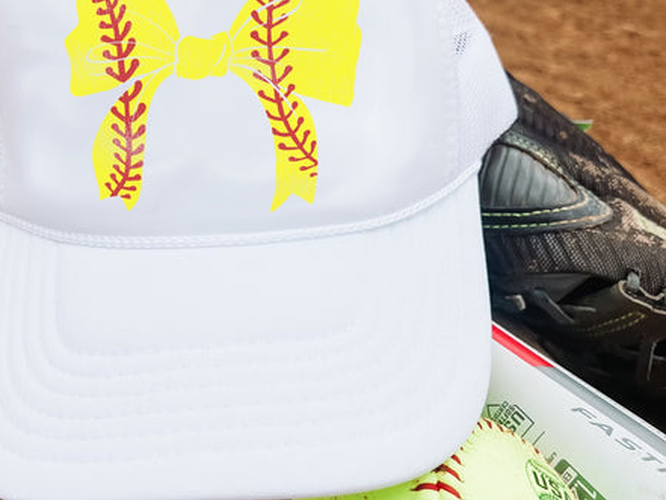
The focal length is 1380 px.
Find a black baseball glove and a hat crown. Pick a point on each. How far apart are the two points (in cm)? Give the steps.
Black baseball glove: at (577, 256), depth: about 54.6 cm
Hat crown: at (216, 53), depth: about 45.8 cm
Gap in the image plane: about 15.7 cm
Depth gap = 54.6 - 45.8 = 8.8 cm
Straight-line distance = sqrt(gap in the image plane^2 + depth gap^2) = sqrt(15.7^2 + 8.8^2) = 18.0 cm
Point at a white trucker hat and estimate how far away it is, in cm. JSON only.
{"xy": [224, 192], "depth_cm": 44.7}
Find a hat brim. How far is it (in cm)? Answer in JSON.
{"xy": [224, 364], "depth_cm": 42.1}
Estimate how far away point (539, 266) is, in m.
0.553
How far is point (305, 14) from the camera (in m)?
0.463
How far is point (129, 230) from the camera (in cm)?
45.0
